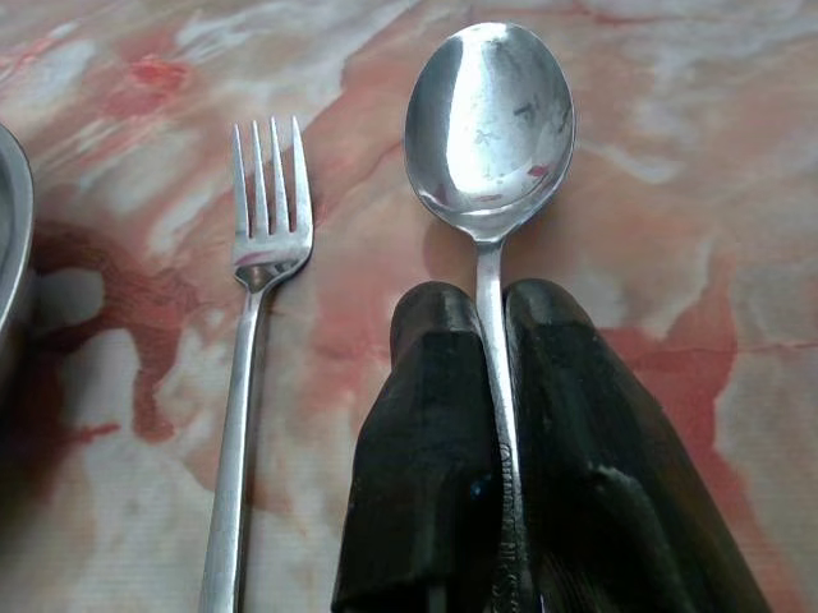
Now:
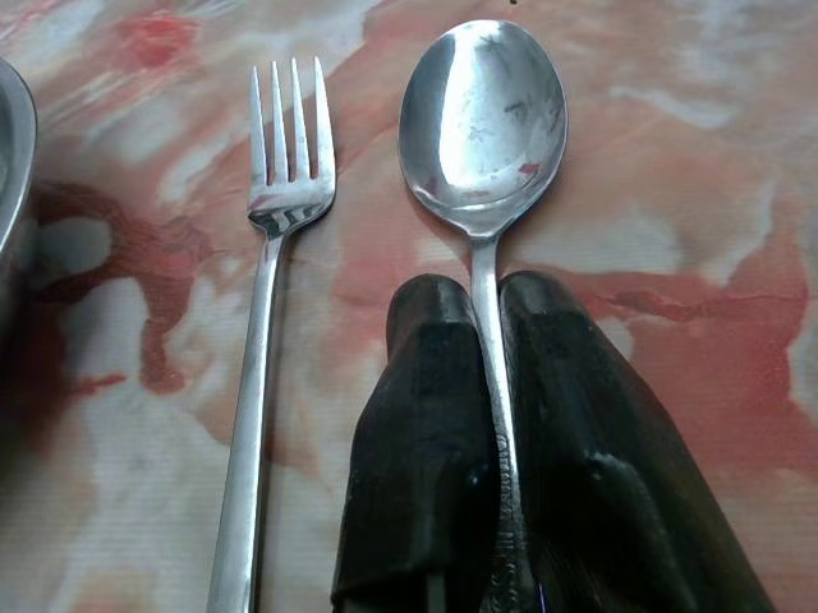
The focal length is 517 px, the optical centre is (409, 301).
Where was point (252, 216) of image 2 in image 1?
[235, 269]
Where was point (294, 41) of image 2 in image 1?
[276, 89]
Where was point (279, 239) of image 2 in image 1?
[260, 292]
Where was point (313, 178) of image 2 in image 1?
[292, 231]
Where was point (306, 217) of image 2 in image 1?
[285, 271]
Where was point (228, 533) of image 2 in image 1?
[212, 575]
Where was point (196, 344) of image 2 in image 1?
[184, 394]
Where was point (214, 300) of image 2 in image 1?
[200, 351]
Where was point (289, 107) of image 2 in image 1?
[269, 160]
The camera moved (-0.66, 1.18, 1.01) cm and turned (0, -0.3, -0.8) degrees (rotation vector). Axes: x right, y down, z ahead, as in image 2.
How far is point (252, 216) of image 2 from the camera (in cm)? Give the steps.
Same point in image 1: (235, 269)
Lens distortion: small
Corrected for the turn = (235, 269) rotated by (0, 0.3, 0.8) degrees = (238, 267)
Disparity in y = 267 - 216 = 51 px
Pixels from centre = 267 - 301 = -34 px
Depth = (focal length × move down - pixels from centre × move ahead) / disparity = (517 × 1.18 - (-34) × 1.01) / 51 = (610.06 - (-34.34)) / 51 = 644.4 / 51 = 12.6 cm
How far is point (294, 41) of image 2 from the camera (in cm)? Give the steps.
Same point in image 1: (276, 89)
Lens distortion: small
Corrected for the turn = (276, 89) rotated by (0, 0.3, 0.8) degrees = (282, 87)
Disparity in y = 87 - 41 = 46 px
Pixels from centre = 87 - 301 = -214 px
Depth = (focal length × move down - pixels from centre × move ahead) / disparity = (517 × 1.18 - (-214) × 1.01) / 46 = (610.06 - (-216.14)) / 46 = 826.2 / 46 = 18.0 cm
